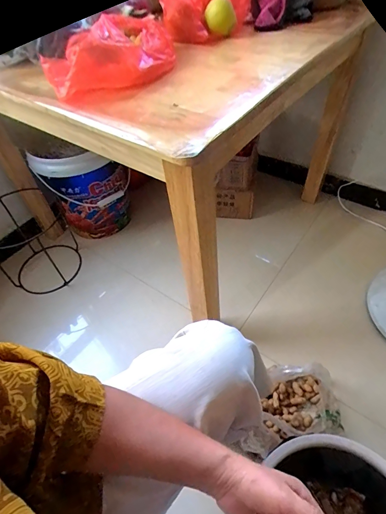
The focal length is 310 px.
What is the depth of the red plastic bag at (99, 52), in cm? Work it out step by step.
Edge pixels: (42, 69), (170, 37)
True size ≈ 25.0 cm
Size in pixels = sqrt((170 - 42)^2 + (69 - 37)^2) = 132 px
Depth = focal length * true size / size in pixels = 310 * 25.0 / 132 = 58.7 cm
